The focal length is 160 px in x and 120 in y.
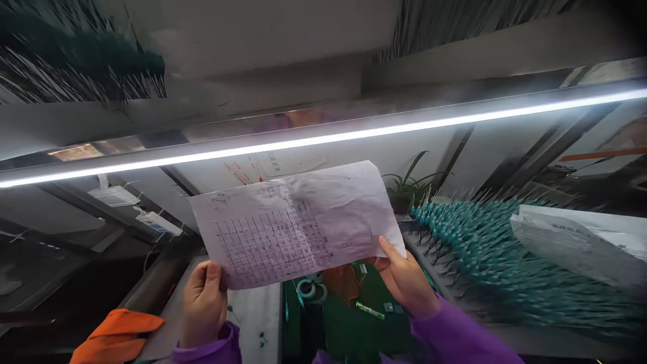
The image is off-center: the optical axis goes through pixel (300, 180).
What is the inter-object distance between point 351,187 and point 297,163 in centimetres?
51.9

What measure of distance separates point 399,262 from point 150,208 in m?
0.83

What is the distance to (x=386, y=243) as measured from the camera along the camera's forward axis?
0.26 meters

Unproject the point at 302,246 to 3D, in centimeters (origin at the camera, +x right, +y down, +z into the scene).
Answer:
(0.3, 14.1, 25.9)

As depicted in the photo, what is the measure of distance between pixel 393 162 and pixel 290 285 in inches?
31.09

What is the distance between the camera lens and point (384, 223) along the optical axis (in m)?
0.26

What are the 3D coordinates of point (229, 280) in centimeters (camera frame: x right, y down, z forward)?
(-11.0, 20.6, 25.0)

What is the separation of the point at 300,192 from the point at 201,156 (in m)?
0.16

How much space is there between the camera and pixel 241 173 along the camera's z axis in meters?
0.73

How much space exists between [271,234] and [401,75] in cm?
39.5

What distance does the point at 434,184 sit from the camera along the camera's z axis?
32.63 inches

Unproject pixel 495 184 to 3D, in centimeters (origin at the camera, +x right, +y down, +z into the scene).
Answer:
(74.3, 2.2, 61.0)

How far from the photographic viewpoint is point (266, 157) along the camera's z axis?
0.70 m

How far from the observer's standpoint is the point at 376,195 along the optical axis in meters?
0.26

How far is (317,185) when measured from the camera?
9.87 inches

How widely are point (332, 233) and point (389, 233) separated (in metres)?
0.09

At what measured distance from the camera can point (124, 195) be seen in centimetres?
53.2

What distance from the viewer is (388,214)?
263 mm
